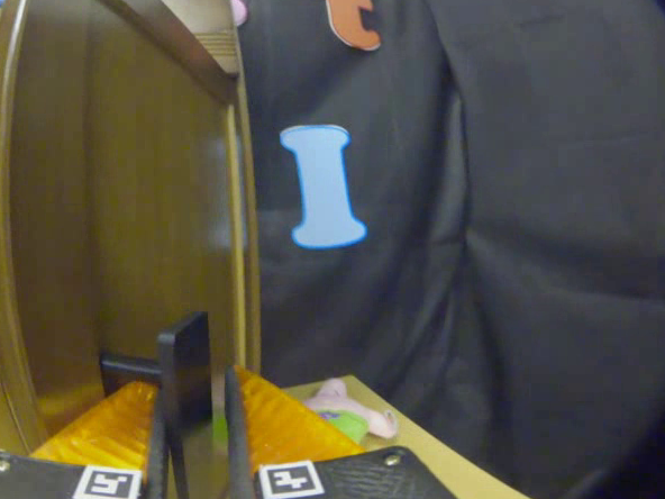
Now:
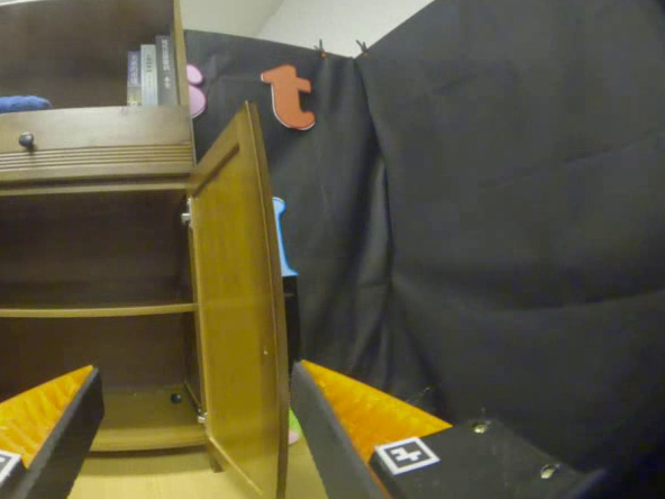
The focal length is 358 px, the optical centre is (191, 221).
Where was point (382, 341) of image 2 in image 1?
[448, 313]
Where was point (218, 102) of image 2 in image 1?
[262, 11]
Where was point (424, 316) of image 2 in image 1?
[497, 285]
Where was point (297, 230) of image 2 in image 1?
[364, 169]
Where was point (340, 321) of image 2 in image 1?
[408, 285]
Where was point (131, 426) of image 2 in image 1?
hidden
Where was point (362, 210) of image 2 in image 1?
[437, 152]
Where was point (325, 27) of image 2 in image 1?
out of view
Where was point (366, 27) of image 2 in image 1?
out of view
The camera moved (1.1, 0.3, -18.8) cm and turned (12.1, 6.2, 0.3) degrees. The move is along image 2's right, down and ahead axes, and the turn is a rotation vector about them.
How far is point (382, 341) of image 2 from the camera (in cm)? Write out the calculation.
Same point in image 1: (448, 313)
Lens distortion: too large to triangulate
Depth ≈ 92.4 cm
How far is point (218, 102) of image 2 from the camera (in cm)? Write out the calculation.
Same point in image 1: (262, 11)
Lens distortion: too large to triangulate
Depth ≈ 104.3 cm
